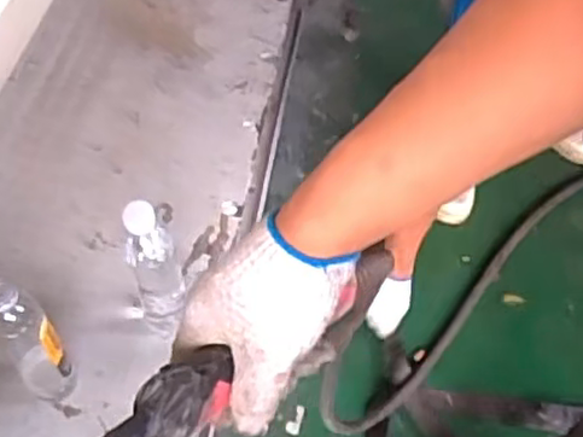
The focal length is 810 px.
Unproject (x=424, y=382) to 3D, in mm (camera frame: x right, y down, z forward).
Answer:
(234, 289, 1438)

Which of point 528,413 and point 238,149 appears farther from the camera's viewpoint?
point 528,413

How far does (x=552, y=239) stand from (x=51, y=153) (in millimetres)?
952

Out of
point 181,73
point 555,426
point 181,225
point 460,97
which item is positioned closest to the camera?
point 460,97

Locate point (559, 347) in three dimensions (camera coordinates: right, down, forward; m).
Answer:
(0.483, 0.232, 1.480)

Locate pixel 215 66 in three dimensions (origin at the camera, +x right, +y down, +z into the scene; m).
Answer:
(-0.114, -0.226, 1.202)

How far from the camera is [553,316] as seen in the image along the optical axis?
4.942ft

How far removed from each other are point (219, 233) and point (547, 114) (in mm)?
633

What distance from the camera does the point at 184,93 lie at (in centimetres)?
116.6

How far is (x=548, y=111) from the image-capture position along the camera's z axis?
17.08 inches

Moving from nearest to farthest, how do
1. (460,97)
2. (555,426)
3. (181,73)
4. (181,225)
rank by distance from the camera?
(460,97), (181,225), (181,73), (555,426)

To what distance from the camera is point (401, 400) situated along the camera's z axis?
141.7 cm

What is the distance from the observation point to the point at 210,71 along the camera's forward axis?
3.930 ft

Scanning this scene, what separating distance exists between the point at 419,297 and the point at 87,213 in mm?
691

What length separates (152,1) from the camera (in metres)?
1.292

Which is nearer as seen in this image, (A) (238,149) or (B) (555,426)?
(A) (238,149)

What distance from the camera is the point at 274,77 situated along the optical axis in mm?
1193

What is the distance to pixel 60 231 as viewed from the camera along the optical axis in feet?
3.392

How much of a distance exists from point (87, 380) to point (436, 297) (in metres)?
0.784

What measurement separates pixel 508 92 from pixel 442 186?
0.061 meters

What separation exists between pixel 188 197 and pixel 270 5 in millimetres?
405

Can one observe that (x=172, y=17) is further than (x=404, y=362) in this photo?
No

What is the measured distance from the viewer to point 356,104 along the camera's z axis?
73.35 inches
